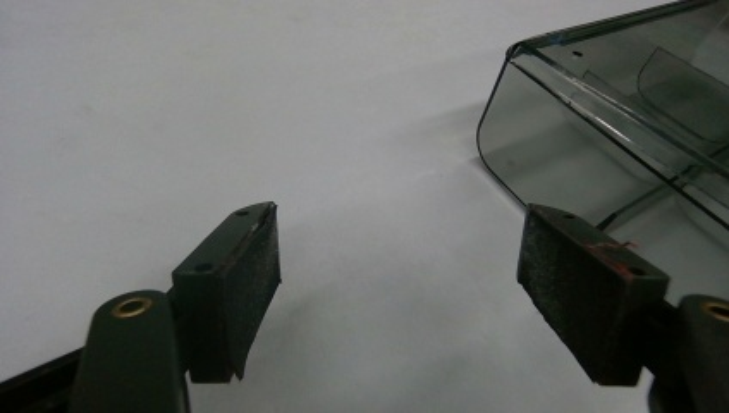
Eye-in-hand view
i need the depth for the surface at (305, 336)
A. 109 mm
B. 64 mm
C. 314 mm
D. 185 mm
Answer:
A
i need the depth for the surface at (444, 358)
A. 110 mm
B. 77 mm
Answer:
A
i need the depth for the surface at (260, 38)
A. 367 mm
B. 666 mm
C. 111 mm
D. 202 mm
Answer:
D
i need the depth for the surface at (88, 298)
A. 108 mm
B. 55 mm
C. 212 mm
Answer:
A
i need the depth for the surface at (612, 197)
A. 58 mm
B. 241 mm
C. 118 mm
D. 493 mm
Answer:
C
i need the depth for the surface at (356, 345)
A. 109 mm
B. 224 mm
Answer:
A
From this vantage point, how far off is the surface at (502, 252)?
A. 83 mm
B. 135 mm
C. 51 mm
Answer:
B
